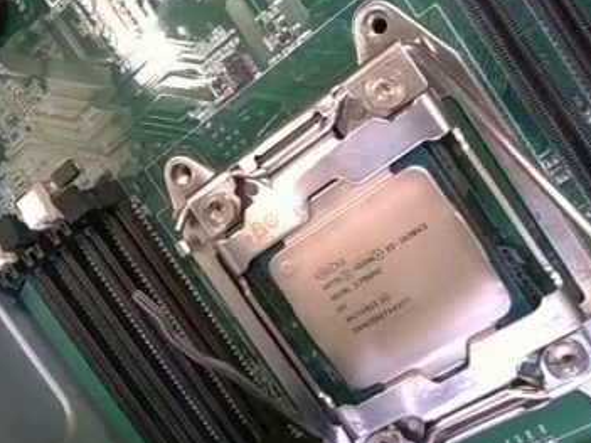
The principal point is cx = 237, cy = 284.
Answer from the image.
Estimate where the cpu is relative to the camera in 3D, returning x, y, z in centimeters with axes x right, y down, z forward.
(3.5, -0.2, 14.7)

